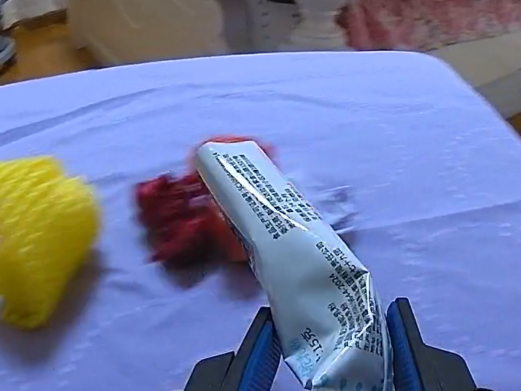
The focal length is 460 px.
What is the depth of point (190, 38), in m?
1.02
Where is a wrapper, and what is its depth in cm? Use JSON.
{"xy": [297, 257], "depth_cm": 11.0}
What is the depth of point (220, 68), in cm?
40.1
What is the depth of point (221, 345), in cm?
18.7
